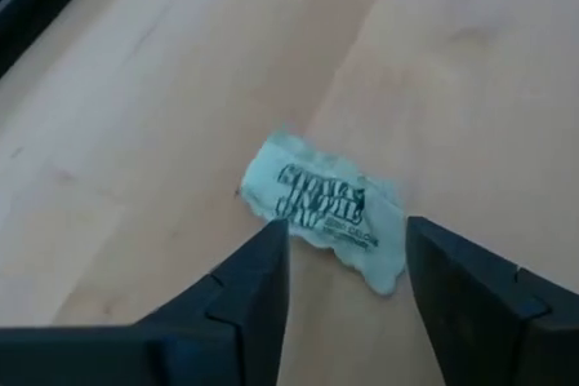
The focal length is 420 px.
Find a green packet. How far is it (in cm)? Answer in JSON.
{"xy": [304, 186], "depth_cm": 12.3}
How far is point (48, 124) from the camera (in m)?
0.17
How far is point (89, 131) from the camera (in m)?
0.16
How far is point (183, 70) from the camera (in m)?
0.17
